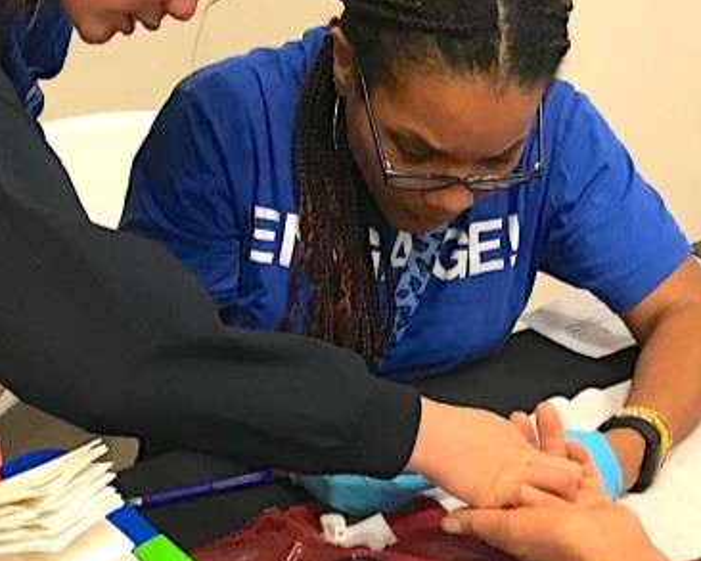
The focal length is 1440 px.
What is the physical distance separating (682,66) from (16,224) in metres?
2.01

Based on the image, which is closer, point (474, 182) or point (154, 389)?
point (154, 389)

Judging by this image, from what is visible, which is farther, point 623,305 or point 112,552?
point 623,305

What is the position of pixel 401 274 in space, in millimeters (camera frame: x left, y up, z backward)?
(-50, 6, -1450)

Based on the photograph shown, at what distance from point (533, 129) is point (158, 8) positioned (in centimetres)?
42

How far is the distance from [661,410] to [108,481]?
641 millimetres

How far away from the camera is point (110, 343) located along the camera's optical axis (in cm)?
89

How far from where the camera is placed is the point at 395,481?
117 centimetres

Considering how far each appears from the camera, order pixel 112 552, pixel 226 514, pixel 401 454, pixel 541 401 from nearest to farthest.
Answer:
pixel 112 552 < pixel 401 454 < pixel 226 514 < pixel 541 401

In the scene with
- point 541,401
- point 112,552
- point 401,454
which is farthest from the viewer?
point 541,401

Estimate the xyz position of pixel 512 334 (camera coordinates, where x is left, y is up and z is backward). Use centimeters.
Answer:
(-17, -6, -155)

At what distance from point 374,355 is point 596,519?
398 millimetres

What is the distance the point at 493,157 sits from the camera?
1300 mm

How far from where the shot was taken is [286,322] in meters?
1.45

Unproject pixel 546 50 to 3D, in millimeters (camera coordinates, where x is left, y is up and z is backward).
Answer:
(-168, 198, -1263)

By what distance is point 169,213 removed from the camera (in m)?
1.42

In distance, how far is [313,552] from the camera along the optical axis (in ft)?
3.75

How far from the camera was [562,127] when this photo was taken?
147 centimetres

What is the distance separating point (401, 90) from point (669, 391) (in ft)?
1.23

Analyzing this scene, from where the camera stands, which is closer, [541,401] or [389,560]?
[389,560]

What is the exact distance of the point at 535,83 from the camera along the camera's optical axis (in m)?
1.26

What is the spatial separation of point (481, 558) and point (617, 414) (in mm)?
249

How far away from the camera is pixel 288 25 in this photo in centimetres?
222
